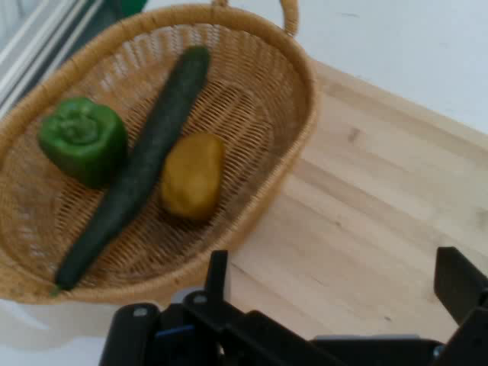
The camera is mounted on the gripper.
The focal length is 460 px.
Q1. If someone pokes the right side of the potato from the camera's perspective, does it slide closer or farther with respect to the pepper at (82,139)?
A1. closer

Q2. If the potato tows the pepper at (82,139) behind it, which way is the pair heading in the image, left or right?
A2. right

